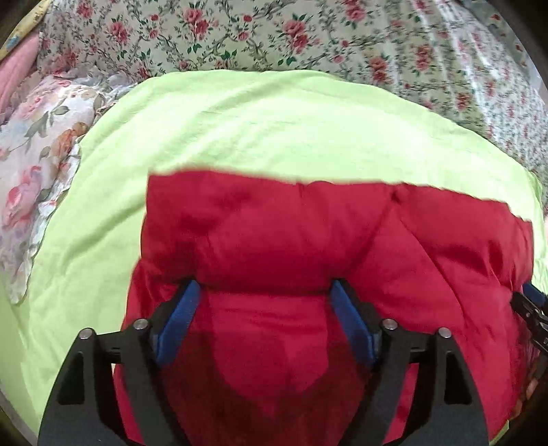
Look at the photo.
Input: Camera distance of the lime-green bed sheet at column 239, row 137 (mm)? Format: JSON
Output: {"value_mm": 220}
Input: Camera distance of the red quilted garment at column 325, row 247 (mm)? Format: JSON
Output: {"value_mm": 94}
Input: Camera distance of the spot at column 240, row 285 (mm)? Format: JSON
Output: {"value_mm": 104}
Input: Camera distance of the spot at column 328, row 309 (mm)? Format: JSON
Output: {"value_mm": 105}
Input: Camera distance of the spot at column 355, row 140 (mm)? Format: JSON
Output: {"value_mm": 225}
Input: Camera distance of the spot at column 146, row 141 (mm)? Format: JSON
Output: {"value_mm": 214}
